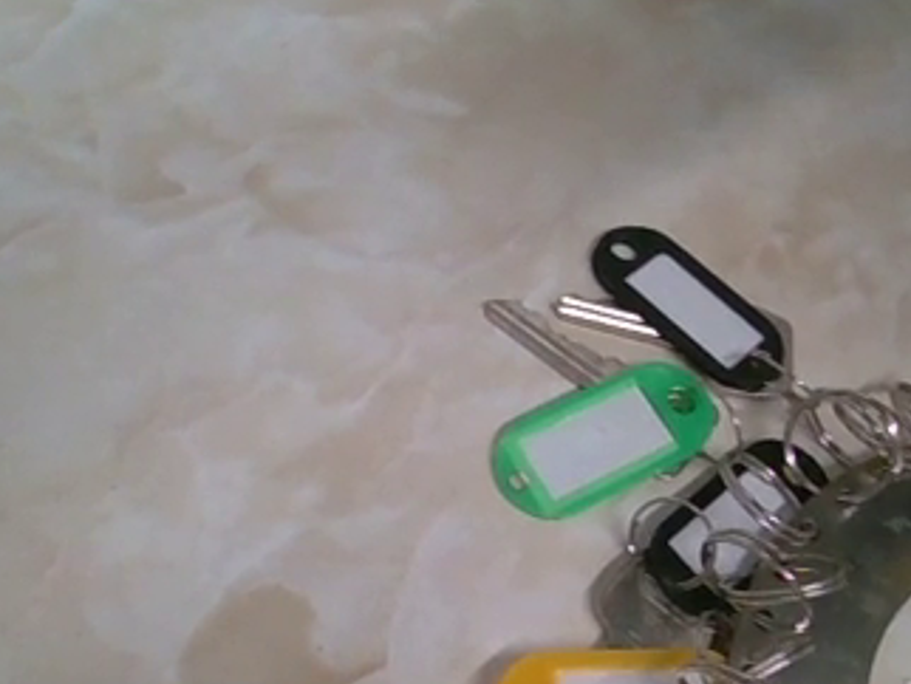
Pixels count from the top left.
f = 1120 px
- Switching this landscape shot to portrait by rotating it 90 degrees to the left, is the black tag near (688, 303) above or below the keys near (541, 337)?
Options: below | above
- above
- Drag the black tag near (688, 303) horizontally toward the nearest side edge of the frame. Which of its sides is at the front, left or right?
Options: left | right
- right
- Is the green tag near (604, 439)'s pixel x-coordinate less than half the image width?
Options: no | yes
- no
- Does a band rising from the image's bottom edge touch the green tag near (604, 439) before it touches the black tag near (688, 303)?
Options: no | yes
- yes
